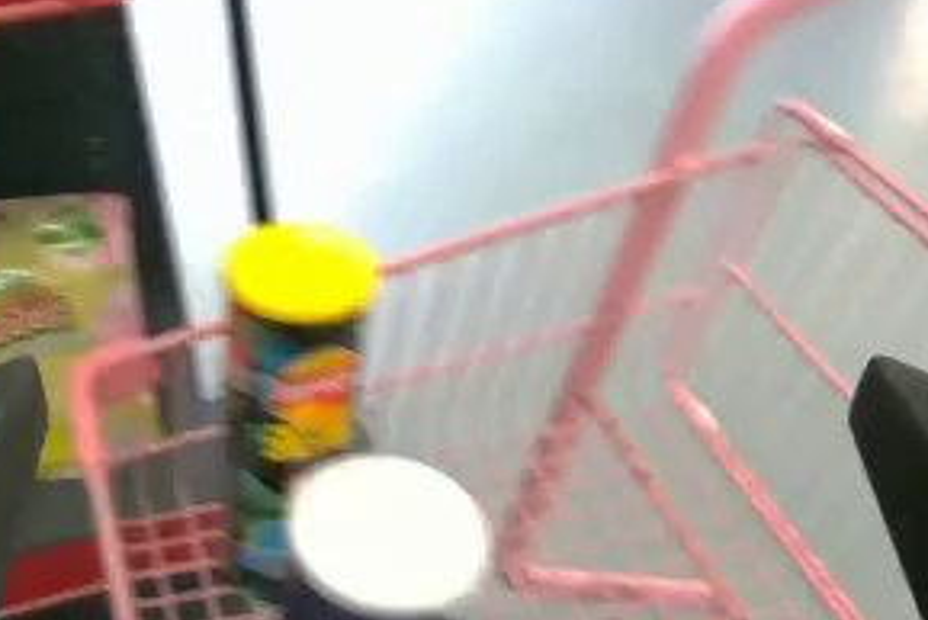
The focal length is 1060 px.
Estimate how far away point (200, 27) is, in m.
2.147
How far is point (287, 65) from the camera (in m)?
2.291
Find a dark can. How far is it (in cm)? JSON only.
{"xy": [297, 268], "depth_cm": 46.1}
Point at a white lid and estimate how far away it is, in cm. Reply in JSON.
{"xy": [383, 522], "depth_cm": 34.5}
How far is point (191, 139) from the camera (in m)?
1.936
